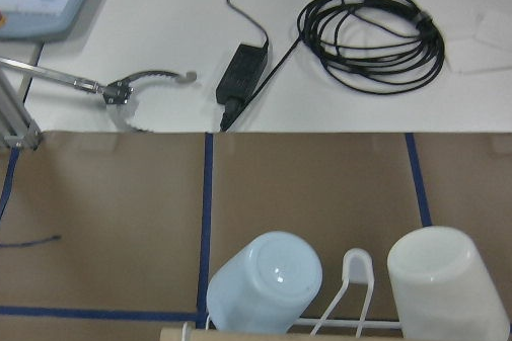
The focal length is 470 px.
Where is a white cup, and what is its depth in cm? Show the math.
Pixel: (258, 294)
Opposite edges: (233, 257), (295, 319)
Apparent size = √((295 - 233)² + (319 - 257)²) = 88 px
Physical size ≈ 6.1 cm
Depth = focal length × physical size / apparent size = 470 × 6.1 / 88 = 32.6 cm
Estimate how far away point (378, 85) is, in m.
0.69
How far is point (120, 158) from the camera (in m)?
0.57
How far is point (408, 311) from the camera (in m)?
0.37
